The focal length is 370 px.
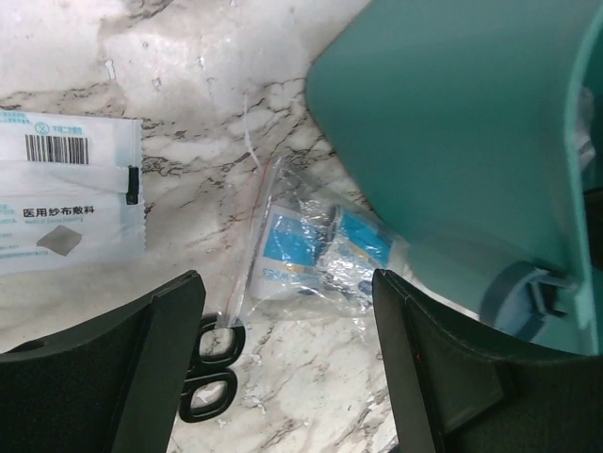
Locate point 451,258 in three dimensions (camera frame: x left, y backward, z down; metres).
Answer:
(-0.082, -0.205, 0.015)

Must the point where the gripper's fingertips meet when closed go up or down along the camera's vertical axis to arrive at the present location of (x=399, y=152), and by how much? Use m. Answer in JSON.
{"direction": "up", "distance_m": 0.052}

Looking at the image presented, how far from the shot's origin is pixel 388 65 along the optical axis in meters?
0.139

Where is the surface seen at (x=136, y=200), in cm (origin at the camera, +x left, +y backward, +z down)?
(7.1, -15.5, -1.3)

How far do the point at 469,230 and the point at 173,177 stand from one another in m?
0.135

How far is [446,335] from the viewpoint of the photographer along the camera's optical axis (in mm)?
81

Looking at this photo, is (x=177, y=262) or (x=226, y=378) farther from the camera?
(x=226, y=378)

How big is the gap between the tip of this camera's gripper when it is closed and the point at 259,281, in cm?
5.0

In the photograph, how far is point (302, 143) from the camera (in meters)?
0.198

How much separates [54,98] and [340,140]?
123mm

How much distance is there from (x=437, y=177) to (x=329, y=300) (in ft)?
0.356

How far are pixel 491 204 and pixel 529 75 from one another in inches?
2.16

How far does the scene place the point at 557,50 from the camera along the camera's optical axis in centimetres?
9.1

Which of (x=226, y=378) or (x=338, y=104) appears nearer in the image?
(x=338, y=104)

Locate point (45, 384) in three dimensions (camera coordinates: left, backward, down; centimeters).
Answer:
(4.1, -5.8, 2.4)

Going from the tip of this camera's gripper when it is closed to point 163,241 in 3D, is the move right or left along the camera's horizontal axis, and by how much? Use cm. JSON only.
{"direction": "left", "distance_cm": 5.7}

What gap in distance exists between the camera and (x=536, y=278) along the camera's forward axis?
0.477 ft

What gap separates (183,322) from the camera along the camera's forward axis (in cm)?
12.4

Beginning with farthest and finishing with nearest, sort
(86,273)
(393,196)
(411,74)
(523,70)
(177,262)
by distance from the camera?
1. (393,196)
2. (177,262)
3. (86,273)
4. (411,74)
5. (523,70)

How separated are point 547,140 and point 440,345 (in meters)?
0.065

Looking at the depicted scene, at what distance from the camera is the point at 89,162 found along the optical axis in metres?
0.141

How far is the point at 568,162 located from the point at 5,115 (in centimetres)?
17.6

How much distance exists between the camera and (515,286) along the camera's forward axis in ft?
0.467

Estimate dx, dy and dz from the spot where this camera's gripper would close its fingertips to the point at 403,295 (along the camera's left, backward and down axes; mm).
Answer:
(-37, 38, 1)

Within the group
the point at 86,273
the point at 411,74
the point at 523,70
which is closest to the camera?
the point at 523,70

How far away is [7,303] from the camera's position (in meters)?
0.139

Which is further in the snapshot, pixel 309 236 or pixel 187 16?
pixel 309 236
